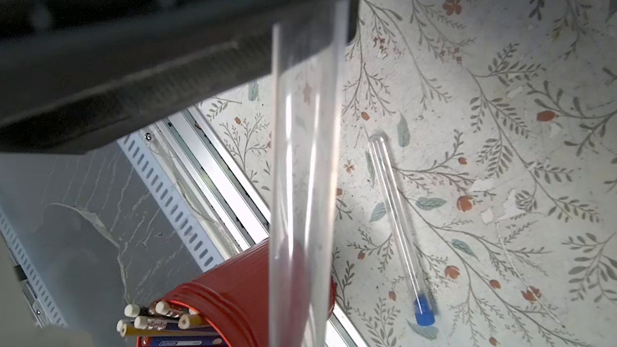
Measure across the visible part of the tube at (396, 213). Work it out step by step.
Physical span ≈ 16.0 cm
Edge pixels: (375, 134), (427, 325)
Span in pixels = √((427 - 375)² + (325 - 134)²) = 198 px
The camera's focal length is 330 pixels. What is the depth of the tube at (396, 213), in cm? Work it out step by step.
Depth = focal length × physical span / span in pixels = 330 × 16.0 / 198 = 26.7 cm
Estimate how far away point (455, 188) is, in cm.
26.8
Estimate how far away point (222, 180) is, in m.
0.372
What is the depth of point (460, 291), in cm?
27.9
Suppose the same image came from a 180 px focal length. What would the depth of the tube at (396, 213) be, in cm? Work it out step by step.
Depth = focal length × physical span / span in pixels = 180 × 16.0 / 198 = 14.5 cm
